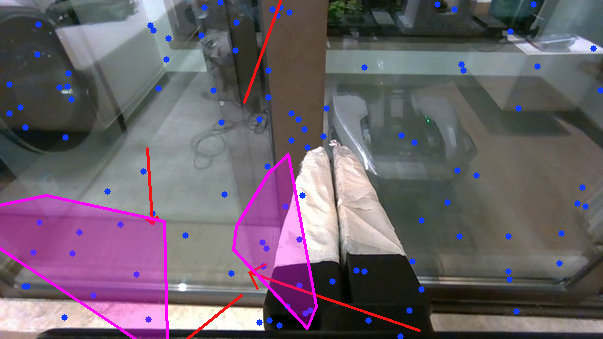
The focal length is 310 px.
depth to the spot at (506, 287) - 74.0 centimeters
